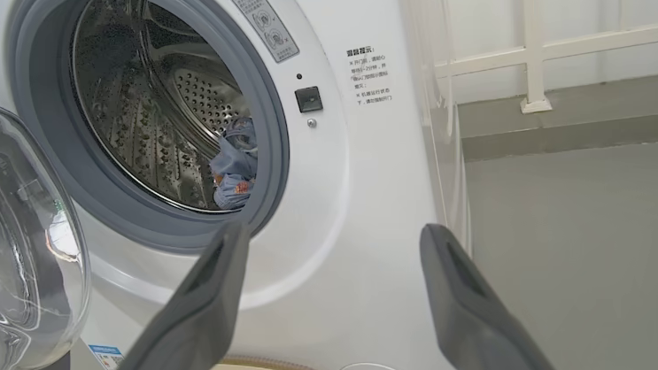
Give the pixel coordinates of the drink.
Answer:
I can't spot any drink.
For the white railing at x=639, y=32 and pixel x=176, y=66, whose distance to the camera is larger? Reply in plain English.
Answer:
The white railing at x=639, y=32 is farther.
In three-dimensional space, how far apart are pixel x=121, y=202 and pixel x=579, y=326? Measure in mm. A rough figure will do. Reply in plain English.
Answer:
Estimated: 657 millimeters.
